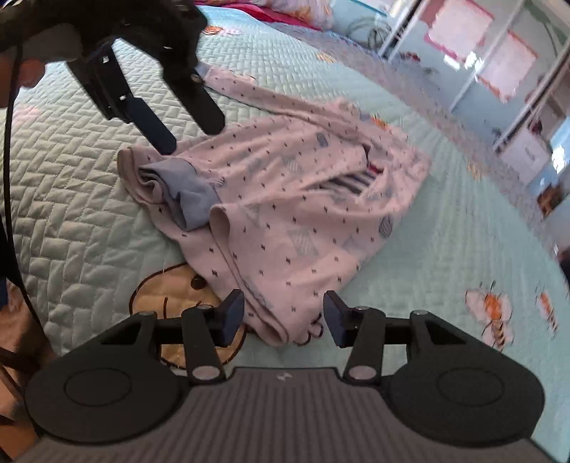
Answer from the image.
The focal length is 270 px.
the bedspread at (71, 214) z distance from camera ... 162mm
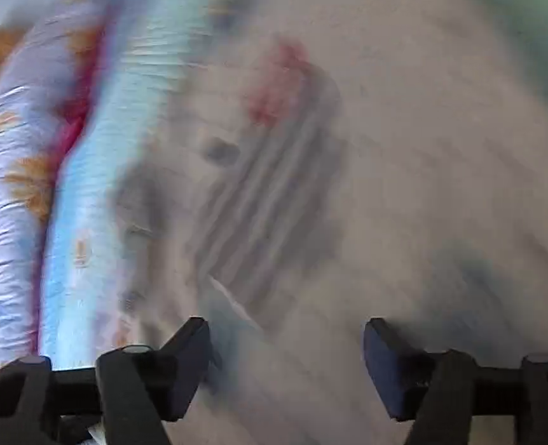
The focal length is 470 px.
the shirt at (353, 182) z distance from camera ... 199mm
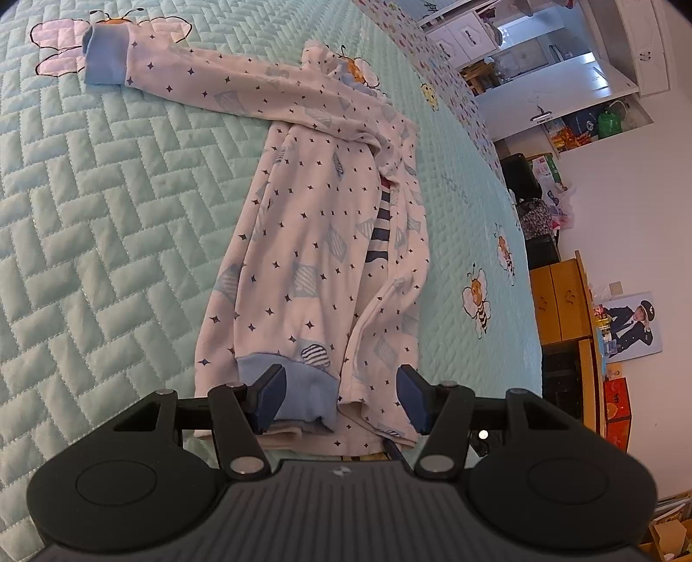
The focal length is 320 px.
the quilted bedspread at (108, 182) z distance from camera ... 141mm
